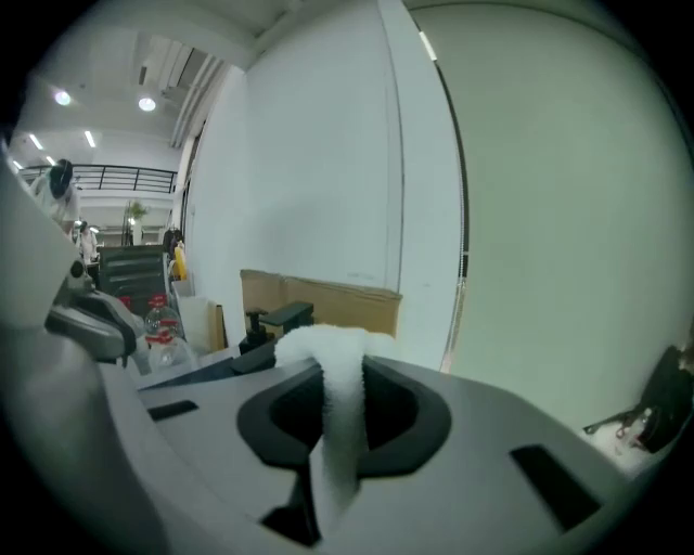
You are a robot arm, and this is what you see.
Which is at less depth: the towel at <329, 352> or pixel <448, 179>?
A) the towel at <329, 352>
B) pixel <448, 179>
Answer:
A)
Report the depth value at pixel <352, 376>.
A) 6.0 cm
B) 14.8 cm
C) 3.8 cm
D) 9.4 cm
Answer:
D)
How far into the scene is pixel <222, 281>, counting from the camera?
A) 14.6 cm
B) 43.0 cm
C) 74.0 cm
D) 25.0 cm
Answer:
C)
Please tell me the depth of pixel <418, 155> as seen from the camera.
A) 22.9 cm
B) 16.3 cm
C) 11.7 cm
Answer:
A)
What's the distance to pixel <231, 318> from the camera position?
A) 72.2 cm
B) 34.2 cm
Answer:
A)
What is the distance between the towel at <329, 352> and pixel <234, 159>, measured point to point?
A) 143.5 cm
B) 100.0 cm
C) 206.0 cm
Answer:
B)
